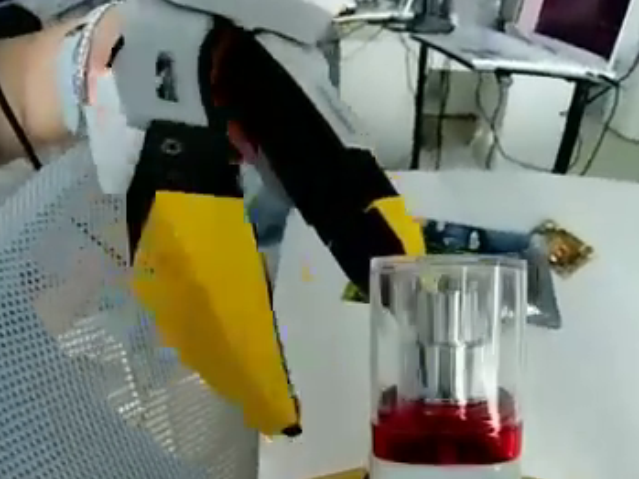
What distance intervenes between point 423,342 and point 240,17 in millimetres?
125

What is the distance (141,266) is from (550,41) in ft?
2.576

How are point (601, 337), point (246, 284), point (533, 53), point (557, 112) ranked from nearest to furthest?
point (246, 284) < point (601, 337) < point (533, 53) < point (557, 112)

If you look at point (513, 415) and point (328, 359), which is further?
point (328, 359)

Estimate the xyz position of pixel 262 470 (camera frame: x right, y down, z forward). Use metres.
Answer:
(-0.038, 0.118, 0.179)

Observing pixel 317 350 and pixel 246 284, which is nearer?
pixel 246 284

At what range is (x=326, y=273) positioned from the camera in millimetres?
303

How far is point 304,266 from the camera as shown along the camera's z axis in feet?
1.028

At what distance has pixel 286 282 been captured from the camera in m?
0.300

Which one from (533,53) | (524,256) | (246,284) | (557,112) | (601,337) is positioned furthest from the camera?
(557,112)

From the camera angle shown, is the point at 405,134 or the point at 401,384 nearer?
the point at 401,384

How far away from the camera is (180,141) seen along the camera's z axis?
81 mm

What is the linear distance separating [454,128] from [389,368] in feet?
8.812

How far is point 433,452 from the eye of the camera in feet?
0.248

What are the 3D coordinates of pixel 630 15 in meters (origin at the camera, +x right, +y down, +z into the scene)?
(0.421, -0.380, 0.379)

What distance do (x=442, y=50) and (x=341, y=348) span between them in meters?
0.532

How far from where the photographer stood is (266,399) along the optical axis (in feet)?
0.211

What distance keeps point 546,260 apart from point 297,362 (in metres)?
0.218

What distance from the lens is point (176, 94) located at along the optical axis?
0.090 m

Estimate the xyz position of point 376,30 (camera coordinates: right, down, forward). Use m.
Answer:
(0.164, -0.866, 1.425)

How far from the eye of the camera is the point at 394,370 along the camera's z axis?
0.274 feet

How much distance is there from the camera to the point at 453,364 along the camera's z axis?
0.078 meters

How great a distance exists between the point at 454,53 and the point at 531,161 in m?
1.596
